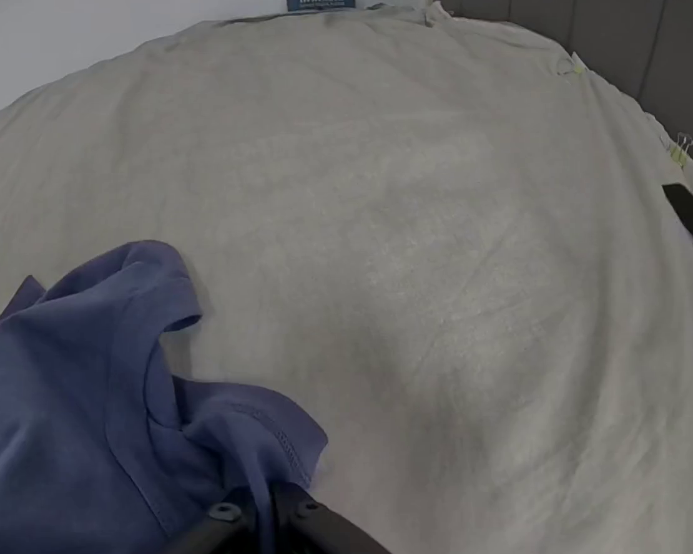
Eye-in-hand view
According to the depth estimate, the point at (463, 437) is 5 inches from the camera.
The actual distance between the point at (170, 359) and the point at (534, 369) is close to 6 inches.
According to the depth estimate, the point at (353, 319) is 6 inches from the camera.
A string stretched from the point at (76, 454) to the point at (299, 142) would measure 9 inches.
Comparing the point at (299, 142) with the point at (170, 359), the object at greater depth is the point at (299, 142).
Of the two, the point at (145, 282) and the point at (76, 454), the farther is the point at (145, 282).
